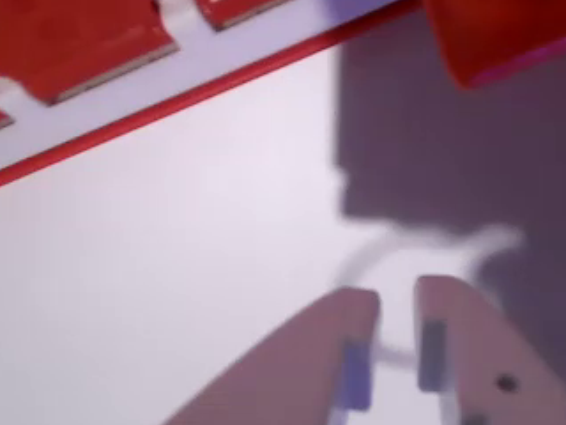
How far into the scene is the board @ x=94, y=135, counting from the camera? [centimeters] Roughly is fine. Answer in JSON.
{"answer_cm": 12}

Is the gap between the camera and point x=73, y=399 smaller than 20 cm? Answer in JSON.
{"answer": true}

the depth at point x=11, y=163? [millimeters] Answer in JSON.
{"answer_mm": 120}

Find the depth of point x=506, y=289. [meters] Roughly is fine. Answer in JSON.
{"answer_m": 0.12}

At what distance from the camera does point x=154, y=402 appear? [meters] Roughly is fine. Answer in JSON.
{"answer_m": 0.15}

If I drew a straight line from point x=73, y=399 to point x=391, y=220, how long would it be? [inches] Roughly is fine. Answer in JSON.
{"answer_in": 4}

